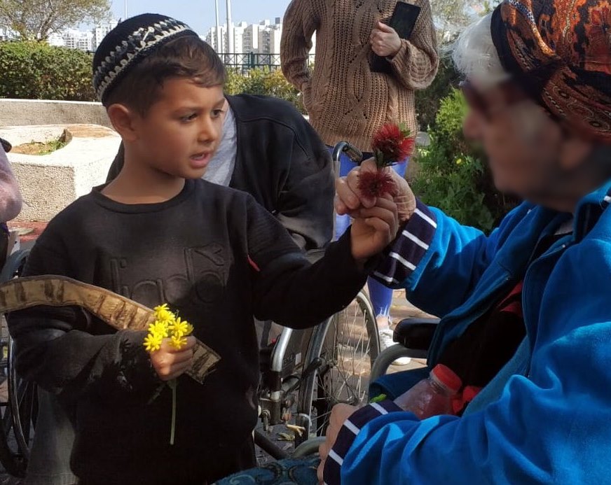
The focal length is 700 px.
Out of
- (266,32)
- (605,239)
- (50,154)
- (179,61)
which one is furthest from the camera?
(266,32)

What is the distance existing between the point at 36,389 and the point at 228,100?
1.31 meters

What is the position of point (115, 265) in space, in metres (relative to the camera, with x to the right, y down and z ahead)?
(-0.40, 0.05, 1.49)

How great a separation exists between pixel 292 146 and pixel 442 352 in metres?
0.95

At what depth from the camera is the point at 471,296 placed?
150 centimetres

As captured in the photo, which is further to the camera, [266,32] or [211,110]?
[266,32]

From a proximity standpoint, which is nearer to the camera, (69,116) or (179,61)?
(179,61)

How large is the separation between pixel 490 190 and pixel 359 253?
170 centimetres

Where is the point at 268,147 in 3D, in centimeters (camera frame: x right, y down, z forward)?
(-12, -30, 219)

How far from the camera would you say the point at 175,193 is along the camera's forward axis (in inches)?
61.1

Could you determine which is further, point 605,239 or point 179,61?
point 179,61

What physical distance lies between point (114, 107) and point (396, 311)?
3.48 metres

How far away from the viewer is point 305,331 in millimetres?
2406

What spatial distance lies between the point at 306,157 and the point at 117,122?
89 centimetres

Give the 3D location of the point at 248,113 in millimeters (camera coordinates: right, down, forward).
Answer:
(-178, -404, 2188)

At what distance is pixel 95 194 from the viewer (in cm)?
154

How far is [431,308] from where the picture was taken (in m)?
1.81

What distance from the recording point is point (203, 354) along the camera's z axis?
4.76 ft

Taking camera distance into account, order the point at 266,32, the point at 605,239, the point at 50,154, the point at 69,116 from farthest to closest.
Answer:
the point at 266,32 > the point at 69,116 > the point at 50,154 > the point at 605,239

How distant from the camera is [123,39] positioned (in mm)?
1441

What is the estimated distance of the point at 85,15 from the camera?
23078 millimetres

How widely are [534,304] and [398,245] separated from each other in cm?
60

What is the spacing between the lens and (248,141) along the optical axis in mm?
2152
